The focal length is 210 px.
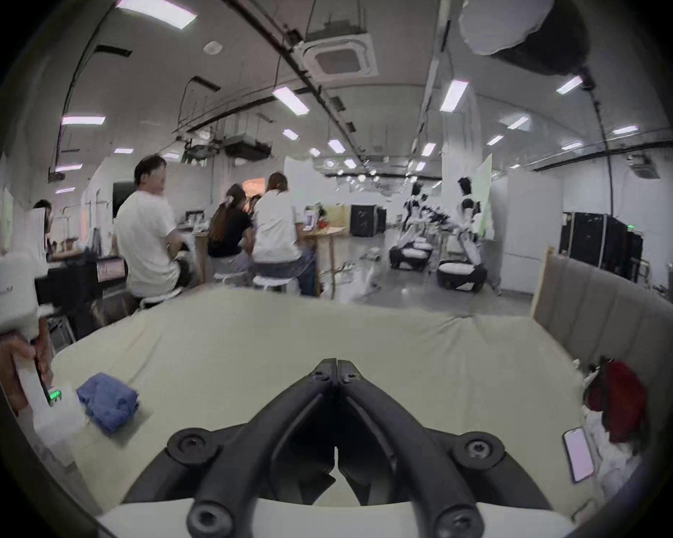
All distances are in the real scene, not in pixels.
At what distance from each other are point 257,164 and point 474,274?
24.262 ft

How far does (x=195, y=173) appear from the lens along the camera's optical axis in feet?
18.018

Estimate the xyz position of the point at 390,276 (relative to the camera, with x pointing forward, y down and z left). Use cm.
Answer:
(310.3, 12.2, -83.4)

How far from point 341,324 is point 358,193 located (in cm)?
734.0

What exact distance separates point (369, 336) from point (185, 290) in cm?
131.8

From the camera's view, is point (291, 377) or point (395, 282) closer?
point (291, 377)

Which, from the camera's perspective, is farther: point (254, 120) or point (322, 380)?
point (254, 120)

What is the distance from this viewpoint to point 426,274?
3290mm

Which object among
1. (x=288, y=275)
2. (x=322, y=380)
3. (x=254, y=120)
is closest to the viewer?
(x=322, y=380)

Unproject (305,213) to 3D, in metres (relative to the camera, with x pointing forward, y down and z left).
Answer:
(1.483, -0.414, 0.228)

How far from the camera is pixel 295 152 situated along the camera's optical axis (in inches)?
278.12

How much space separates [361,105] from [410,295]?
6.410 m

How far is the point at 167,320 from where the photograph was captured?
0.716 meters

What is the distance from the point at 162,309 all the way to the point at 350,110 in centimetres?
755.3

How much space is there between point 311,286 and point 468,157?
5.431 meters

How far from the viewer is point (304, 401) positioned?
0.230 feet

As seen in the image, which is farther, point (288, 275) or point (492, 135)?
point (492, 135)

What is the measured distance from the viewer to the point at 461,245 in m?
2.524

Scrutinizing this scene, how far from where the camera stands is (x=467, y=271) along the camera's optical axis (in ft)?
7.744

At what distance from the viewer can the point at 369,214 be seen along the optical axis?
7.467 metres

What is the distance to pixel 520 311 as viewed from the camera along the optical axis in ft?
5.686

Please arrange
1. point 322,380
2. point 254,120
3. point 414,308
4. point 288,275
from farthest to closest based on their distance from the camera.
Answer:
point 254,120
point 414,308
point 288,275
point 322,380

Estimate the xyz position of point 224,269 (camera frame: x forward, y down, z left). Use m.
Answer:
(1.493, 0.004, 0.888)
